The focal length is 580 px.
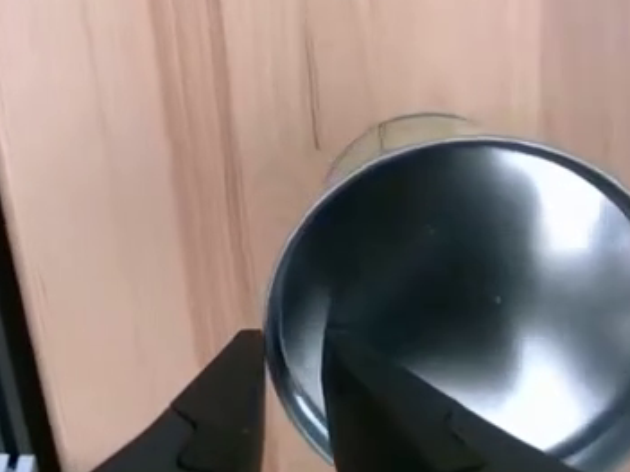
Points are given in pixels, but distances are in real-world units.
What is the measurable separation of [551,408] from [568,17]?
0.120 meters

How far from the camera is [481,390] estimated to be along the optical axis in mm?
108

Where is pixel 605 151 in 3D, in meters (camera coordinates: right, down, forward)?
(0.085, -0.025, 0.184)

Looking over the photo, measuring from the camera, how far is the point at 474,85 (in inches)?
7.20

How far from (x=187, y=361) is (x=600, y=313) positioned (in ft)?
0.486

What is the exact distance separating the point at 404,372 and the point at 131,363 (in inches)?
6.23

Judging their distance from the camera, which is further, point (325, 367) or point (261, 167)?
point (261, 167)

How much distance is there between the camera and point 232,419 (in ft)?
0.217

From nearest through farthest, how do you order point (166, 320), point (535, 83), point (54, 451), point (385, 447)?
point (385, 447) → point (535, 83) → point (166, 320) → point (54, 451)

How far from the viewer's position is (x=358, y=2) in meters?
0.181

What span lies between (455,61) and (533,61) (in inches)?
0.87

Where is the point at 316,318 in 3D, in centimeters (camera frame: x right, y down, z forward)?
(0.0, 1.5, 10.7)

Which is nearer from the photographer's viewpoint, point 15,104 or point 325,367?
point 325,367

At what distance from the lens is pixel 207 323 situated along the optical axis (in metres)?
0.209

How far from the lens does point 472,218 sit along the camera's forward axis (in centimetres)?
10.6

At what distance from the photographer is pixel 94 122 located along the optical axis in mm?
197

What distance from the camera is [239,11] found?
0.605 ft

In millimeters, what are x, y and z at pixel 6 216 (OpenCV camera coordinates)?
(-118, -8, 210)

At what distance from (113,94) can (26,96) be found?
0.034 m

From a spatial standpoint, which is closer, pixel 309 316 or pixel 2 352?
pixel 309 316

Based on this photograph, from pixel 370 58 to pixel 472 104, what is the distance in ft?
0.112

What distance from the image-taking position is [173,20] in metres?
0.187

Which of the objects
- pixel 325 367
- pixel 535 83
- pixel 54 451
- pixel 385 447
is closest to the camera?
pixel 385 447
